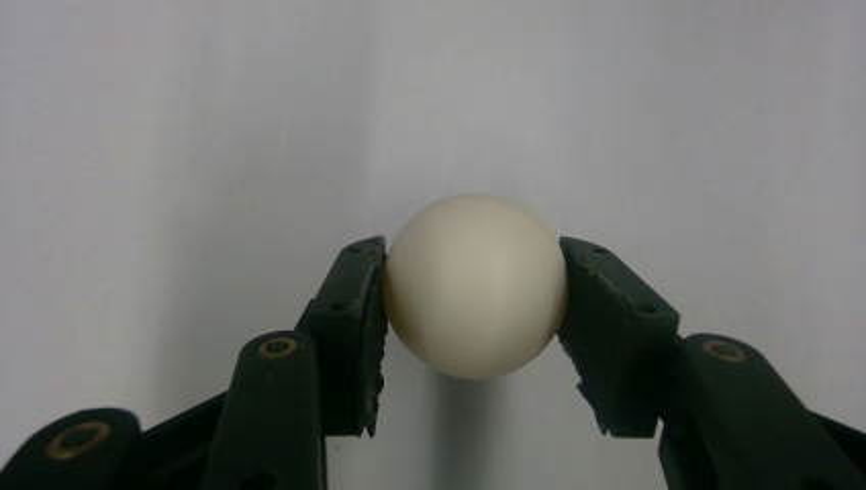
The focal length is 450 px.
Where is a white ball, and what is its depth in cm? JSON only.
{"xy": [476, 284], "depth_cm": 7.3}
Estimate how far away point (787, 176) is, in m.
0.14
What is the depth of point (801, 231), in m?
0.14
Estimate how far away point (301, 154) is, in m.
0.16
